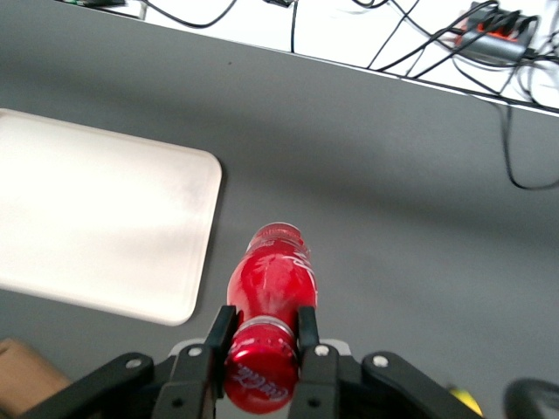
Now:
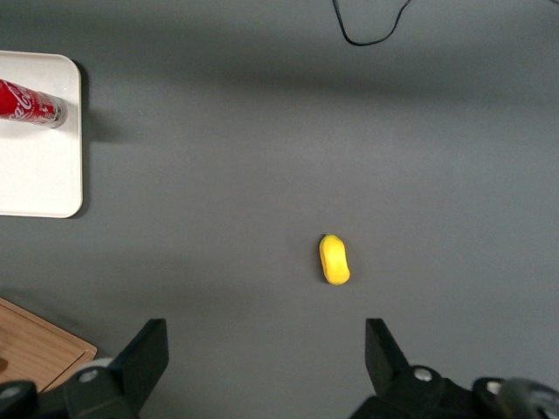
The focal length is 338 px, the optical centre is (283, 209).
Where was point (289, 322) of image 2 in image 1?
out of view
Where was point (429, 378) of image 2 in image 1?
on the gripper
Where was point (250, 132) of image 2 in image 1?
[390, 262]
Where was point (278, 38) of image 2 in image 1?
[437, 168]
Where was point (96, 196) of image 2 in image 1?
[209, 305]
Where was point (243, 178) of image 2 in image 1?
[373, 310]
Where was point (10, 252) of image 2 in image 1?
[104, 349]
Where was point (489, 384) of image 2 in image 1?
on the gripper
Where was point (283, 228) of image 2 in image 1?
hidden
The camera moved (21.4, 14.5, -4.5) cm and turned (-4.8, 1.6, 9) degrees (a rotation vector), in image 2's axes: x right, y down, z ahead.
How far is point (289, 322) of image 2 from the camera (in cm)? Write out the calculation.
Same point in image 1: out of view, so can't triangulate
Estimated depth ≈ 61.2 cm
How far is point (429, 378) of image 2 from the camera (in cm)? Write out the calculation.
Same point in image 1: it moves with the camera, so can't triangulate
Estimated depth ≈ 9.2 cm
